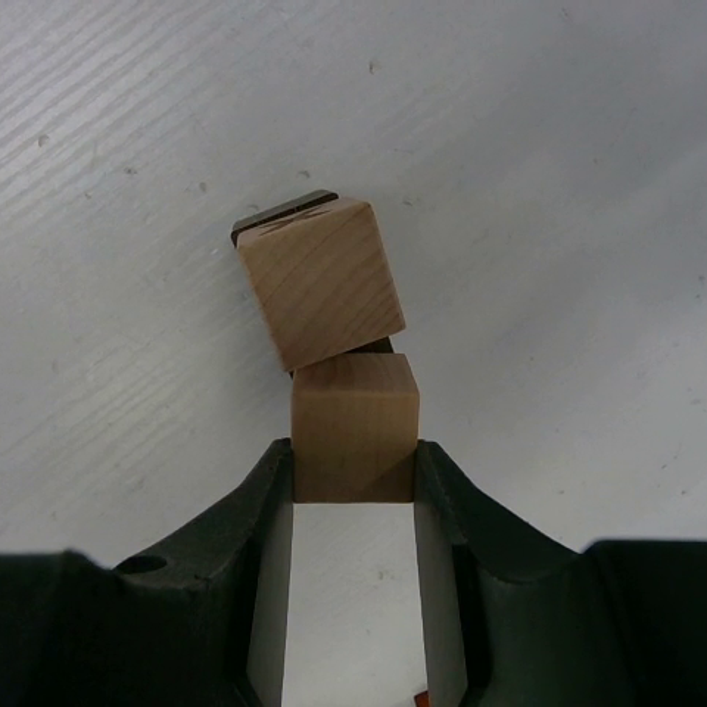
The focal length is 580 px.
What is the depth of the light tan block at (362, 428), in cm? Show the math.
Actual size ≈ 2.9 cm
Opposite edges: (292, 428), (417, 428)
Size in the image = 417 - 292 = 125 px
Depth = focal length * actual size / size in the image = 580 * 2.9 / 125 = 13.5 cm
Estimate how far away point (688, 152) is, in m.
0.192
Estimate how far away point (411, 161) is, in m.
0.175
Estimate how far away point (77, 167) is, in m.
0.158
